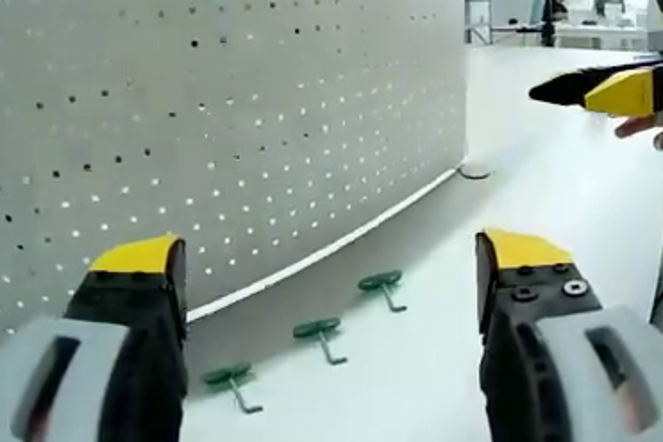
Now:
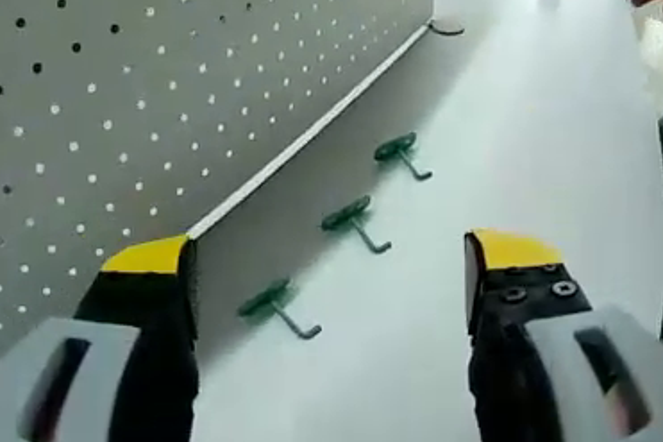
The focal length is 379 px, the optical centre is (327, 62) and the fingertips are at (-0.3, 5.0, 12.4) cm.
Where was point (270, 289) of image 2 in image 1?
[233, 370]
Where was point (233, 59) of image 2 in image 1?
[244, 189]
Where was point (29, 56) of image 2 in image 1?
[81, 157]
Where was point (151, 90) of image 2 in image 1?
[172, 201]
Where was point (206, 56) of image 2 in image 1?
[220, 184]
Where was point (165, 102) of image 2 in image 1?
[182, 212]
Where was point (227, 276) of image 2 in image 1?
[204, 354]
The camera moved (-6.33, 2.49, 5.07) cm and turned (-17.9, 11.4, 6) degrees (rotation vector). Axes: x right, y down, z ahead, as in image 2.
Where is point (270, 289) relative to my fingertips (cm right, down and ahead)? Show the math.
In image 1: (233, 370)
Lens distortion: too large to triangulate
Depth ≈ 21.2 cm
Right of the camera ≈ -3.7 cm
Down from the camera ≈ 14.7 cm
From the fingertips = (right, down, depth) − fingertips = (-3.7, 14.7, 21.2) − (-0.3, 5.0, 12.4) = (-3.4, 9.7, 8.8) cm
Between the fingers? no
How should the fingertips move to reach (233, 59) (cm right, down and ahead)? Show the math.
In image 1: (244, 189)
Lens distortion: small
Without the rotation = (244, 189) rotated by (17.9, -11.4, -6) degrees = (175, 82)
Disparity in x = 175 − 233 = -58 px
Pixels from centre = 175 − 327 = -152 px
Depth = (focal length × move right − pixels from centre × move ahead) / disparity = (379 × (-6.33) − (-152) × 5.07) / (-58) = (-2399.07 − (-770.64)) / (-58) = -1628.43 / (-58) = 28.1 cm
Right of the camera ≈ -7.2 cm
Down from the camera ≈ -0.2 cm
From the fingertips = (right, down, depth) − fingertips = (-7.2, -0.2, 28.1) − (-0.3, 5.0, 12.4) = (-6.9, -5.2, 15.7) cm
Between the fingers? no
